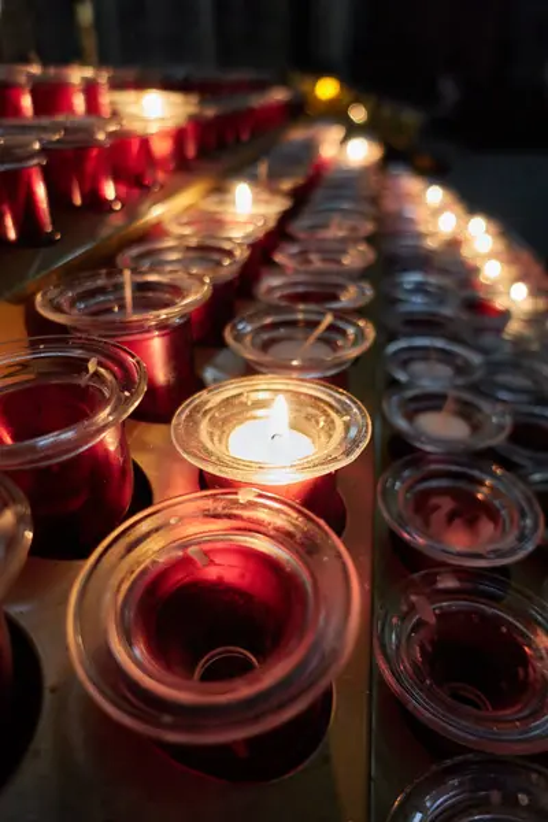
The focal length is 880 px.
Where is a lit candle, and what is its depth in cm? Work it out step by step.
Pixel: (270, 439)
Edges: (229, 440), (310, 439)
Apparent size = √((310 - 229)² + (440 - 439)²) = 81 px
Actual size ≈ 3.0 cm
Distance = focal length × actual size / apparent size = 880 × 3.0 / 81 = 32.6 cm
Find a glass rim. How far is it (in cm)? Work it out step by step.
Pixel: (239, 689)
Edges: (71, 659), (356, 577)
Apparent size = √((356 - 71)² + (659 - 577)²) = 297 px
Actual size ≈ 8.1 cm
Distance = focal length × actual size / apparent size = 880 × 8.1 / 297 = 24.0 cm
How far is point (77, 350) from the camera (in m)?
0.325
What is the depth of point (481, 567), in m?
0.354
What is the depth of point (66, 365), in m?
0.326
